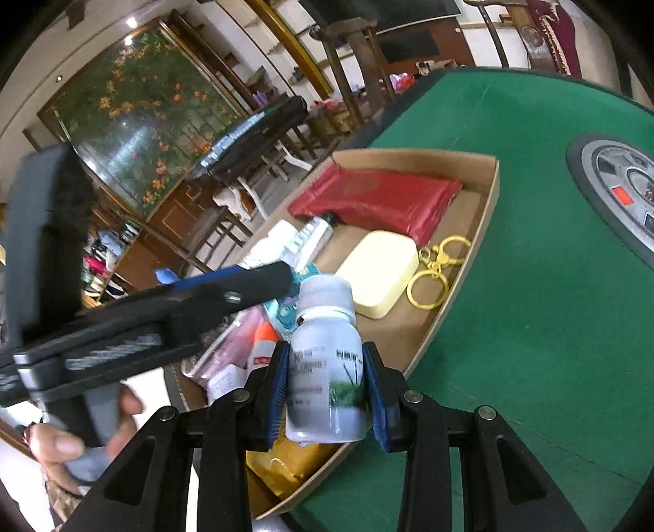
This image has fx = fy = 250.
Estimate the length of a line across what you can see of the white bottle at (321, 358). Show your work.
Physical size ≈ 3.0 cm
Edges: (290, 358), (362, 359)
Apparent size = sqrt((362 - 290)^2 + (359 - 358)^2) = 72 px
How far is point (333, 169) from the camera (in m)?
0.281
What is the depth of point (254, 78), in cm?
234.3
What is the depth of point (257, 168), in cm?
199.0
